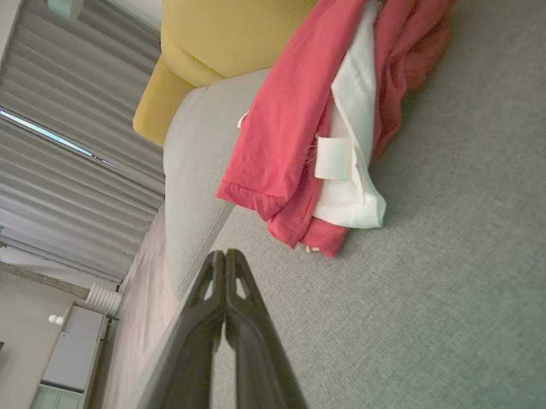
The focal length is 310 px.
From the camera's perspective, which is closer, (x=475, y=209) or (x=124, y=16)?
(x=475, y=209)

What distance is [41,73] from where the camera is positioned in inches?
114.35

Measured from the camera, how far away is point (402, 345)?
0.15m

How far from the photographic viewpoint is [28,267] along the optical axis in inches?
116.73

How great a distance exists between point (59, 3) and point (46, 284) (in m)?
2.59

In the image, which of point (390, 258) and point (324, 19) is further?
point (324, 19)

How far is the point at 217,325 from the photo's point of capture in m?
0.07

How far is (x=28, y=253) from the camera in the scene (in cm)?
332.7

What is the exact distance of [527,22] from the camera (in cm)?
18.2

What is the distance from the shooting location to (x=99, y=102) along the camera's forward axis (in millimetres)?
3151

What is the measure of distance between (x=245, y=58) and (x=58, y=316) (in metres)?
3.03

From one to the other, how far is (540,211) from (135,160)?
3.74m

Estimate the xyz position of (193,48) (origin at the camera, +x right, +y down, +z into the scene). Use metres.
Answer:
(-0.331, -0.643, 1.305)

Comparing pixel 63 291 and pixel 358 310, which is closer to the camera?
pixel 358 310

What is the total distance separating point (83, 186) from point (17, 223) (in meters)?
0.92

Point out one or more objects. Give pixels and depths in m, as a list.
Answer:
- garment [310,129]: 0.210 m

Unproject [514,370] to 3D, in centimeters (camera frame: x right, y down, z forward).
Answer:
(8.6, 5.9, 11.6)

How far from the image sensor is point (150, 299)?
2.14 m
